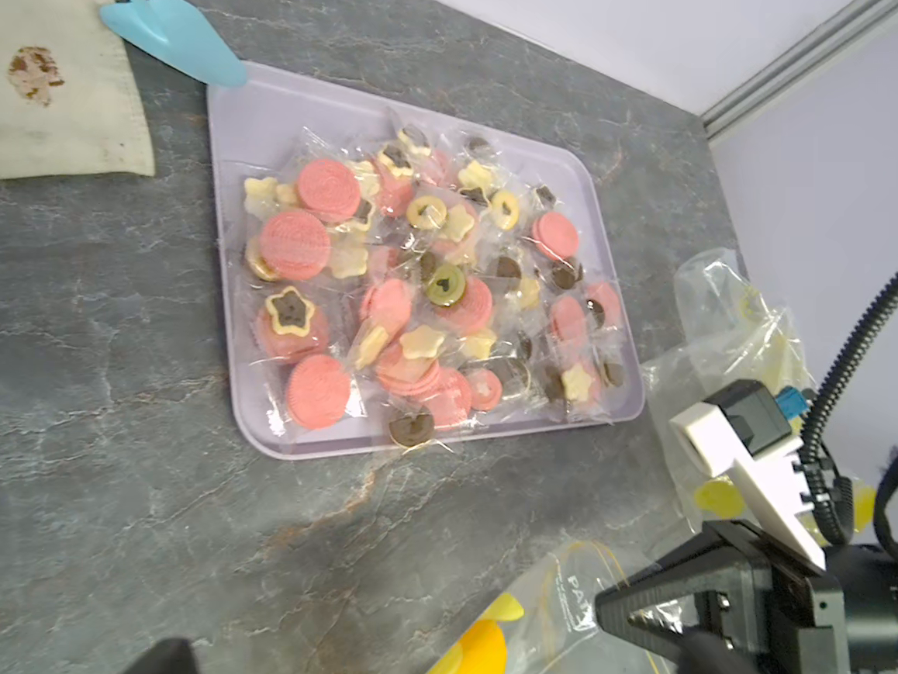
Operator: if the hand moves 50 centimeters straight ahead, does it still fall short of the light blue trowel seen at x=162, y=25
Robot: No.
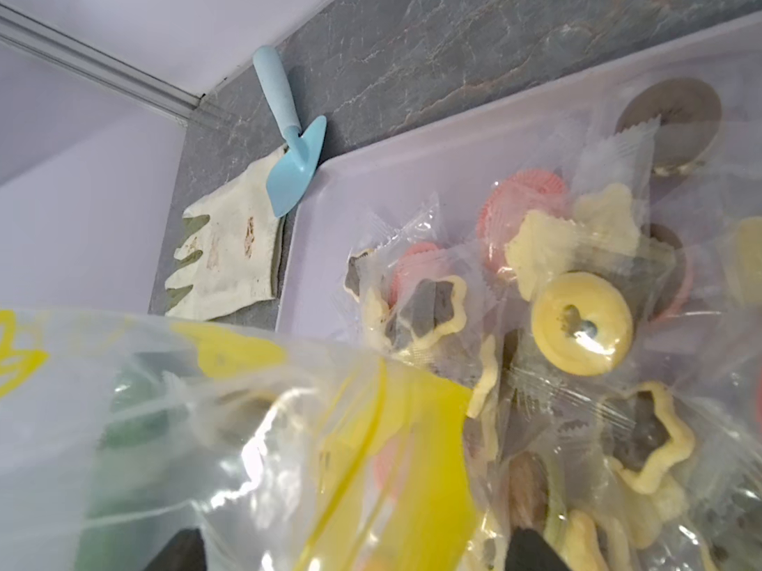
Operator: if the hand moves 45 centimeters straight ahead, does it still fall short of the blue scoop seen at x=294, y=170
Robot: No.
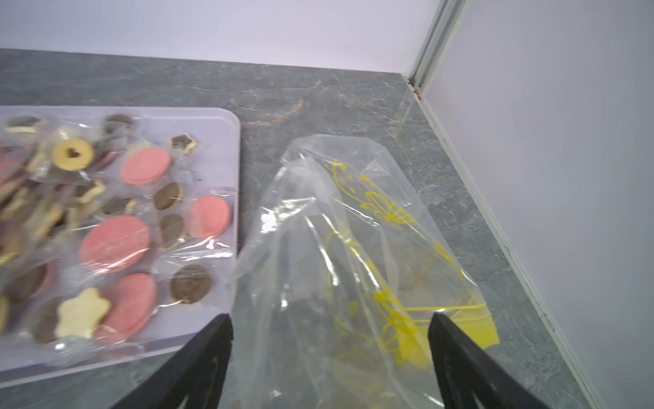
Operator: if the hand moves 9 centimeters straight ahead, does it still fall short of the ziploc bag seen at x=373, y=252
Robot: Yes.
